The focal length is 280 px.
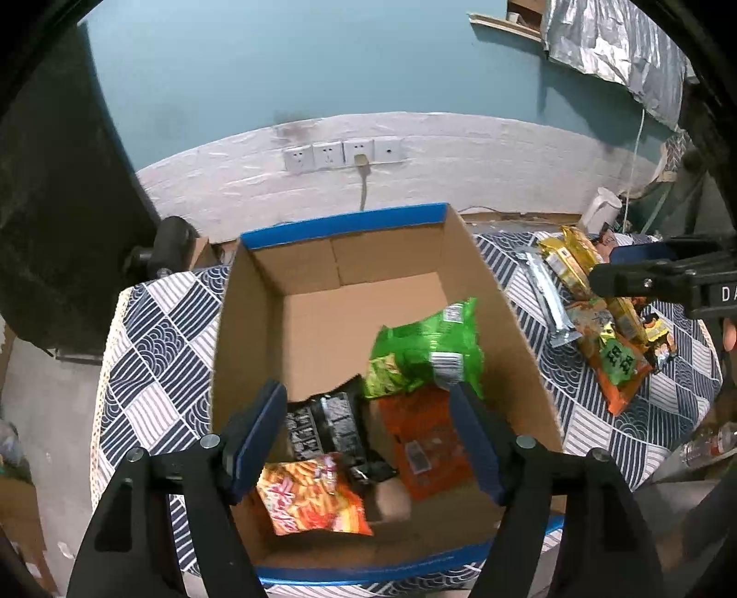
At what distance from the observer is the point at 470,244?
24.3cm

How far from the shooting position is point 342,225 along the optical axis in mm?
282

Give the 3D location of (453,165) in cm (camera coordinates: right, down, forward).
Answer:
(27.2, -45.6, 77.9)

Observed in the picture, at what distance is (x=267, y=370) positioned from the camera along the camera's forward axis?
292mm

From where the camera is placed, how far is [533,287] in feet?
1.121

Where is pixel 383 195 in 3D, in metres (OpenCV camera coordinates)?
(0.052, -0.371, 0.861)

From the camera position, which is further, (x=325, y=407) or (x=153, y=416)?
(x=153, y=416)

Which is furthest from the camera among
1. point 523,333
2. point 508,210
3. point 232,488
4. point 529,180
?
point 508,210

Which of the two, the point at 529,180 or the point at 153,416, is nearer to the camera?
the point at 153,416

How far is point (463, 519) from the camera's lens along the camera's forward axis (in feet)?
0.662

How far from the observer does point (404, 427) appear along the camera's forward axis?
9.76 inches

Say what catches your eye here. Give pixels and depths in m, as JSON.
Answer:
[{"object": "orange bag", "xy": [424, 442], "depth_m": 0.234}, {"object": "cardboard box", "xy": [235, 350], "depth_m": 0.228}, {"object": "green packet", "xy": [426, 354], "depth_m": 0.201}]

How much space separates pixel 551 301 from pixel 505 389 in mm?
166

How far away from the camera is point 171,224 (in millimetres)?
744

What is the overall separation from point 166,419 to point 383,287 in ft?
1.085

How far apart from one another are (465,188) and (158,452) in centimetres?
103.2

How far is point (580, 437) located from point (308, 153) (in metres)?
0.863

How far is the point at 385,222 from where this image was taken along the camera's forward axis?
0.937 feet
